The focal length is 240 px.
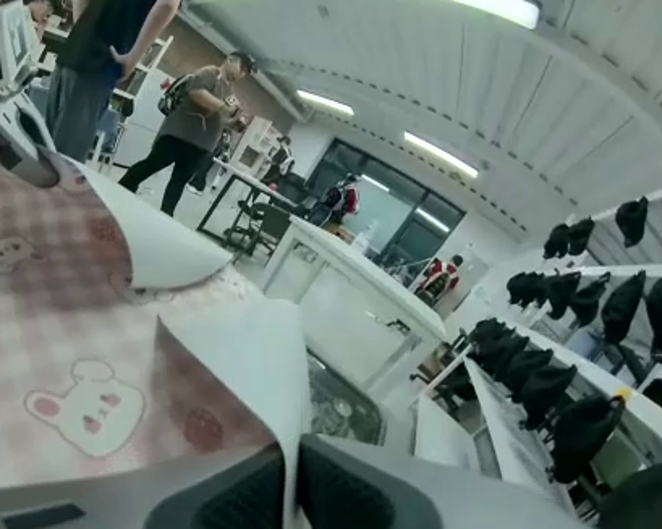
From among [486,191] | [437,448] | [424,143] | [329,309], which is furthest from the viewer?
[486,191]

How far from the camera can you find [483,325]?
1542mm

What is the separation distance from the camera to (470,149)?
126.15 inches

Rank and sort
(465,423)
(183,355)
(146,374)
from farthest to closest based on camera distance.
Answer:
(465,423) > (183,355) > (146,374)

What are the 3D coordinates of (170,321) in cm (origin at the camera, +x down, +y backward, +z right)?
(6.1, -24.6, -19.0)

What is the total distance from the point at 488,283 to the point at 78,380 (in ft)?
16.523

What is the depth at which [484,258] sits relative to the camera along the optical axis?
434.4cm

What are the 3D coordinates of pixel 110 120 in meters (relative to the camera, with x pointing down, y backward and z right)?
(-1.335, -1.506, -1.771)

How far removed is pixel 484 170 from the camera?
3.533m

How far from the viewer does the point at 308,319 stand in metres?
2.192

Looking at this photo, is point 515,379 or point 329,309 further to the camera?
point 329,309

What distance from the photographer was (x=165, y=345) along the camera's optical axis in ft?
0.692

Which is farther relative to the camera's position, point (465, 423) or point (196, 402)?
point (465, 423)

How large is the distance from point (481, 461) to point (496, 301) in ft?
11.134

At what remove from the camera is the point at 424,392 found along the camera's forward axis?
1742mm

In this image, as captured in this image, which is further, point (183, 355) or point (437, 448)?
point (437, 448)

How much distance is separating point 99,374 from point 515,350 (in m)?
1.406

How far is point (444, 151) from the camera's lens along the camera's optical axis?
328.3 centimetres

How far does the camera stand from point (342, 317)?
9.152ft

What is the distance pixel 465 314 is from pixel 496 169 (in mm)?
2429

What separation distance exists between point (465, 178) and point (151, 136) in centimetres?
521.0

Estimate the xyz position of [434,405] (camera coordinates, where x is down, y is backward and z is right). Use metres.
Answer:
(1.077, -1.675, 0.858)

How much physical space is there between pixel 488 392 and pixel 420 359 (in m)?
0.561
